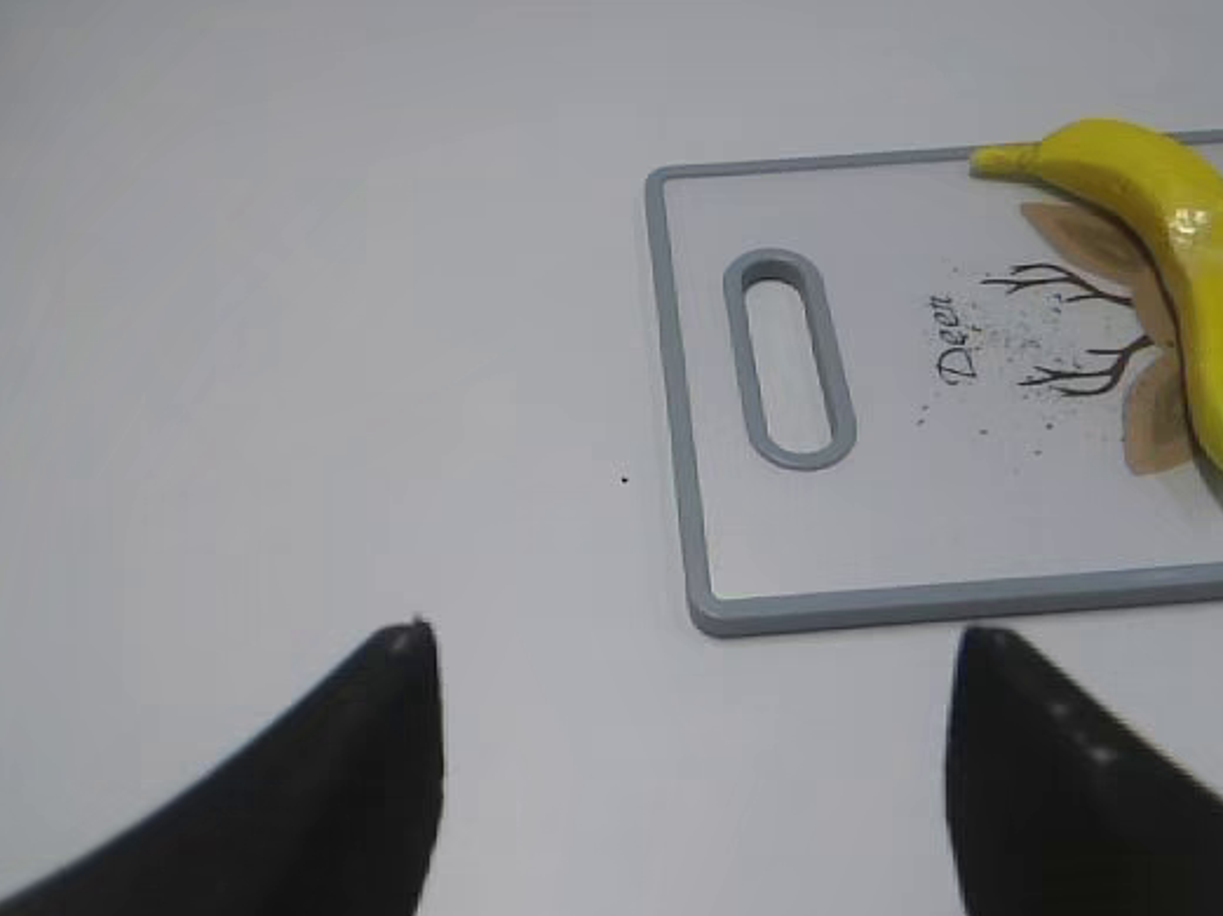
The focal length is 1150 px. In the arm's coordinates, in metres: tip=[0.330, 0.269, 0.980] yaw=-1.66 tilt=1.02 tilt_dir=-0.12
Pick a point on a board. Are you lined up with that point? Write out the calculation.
Board: pixel (904, 557)
Going straight down, the gripper lands: below the picture
Gap right in the picture ≈ 0.083 m
Gap up in the picture ≈ 0.148 m
Picture right, in the arm's axes = (cos(yaw), sin(yaw)) = (cos(-1.66), sin(-1.66)) = (-0.089, -0.996)
Picture up, in the arm's axes = (-sin(yaw), cos(yaw)) = (0.996, -0.089)
Move = gap right · picture right + gap up · picture up = 0.083 · (-0.089, -0.996) + 0.148 · (0.996, -0.089) = (0.140, -0.096) m
New position = tip + move = (0.330, 0.269) + (0.140, -0.096) = (0.470, 0.173) m
Length of the move = √(0.140² + (-0.096)²) = 0.170 m
Lined up (within 0.02 m)? 0.170 ≥ 0.02, so no
